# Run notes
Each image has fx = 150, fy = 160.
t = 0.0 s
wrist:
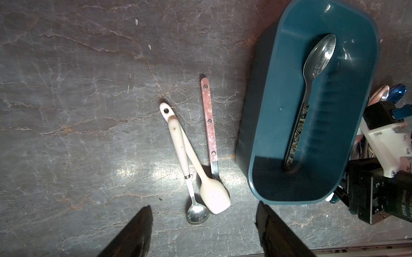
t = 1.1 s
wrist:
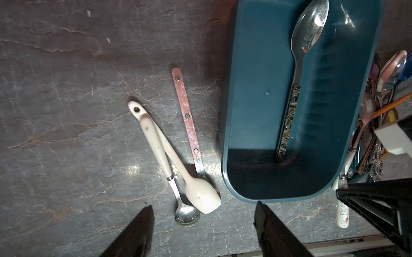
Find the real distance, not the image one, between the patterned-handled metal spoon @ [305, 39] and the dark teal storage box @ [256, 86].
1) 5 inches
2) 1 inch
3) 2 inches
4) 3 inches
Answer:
4) 3 inches
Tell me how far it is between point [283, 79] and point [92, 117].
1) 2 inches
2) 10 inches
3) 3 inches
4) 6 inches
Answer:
2) 10 inches
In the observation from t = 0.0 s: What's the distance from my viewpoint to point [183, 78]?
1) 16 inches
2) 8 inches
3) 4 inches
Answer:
2) 8 inches
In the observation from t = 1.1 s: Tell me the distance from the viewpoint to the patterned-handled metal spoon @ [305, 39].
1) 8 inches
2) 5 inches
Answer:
1) 8 inches
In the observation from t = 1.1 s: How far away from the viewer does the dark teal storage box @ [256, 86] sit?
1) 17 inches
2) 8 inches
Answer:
2) 8 inches
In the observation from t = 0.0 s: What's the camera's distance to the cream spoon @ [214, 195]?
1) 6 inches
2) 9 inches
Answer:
2) 9 inches
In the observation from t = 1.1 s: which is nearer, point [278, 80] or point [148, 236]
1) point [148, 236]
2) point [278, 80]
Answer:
1) point [148, 236]
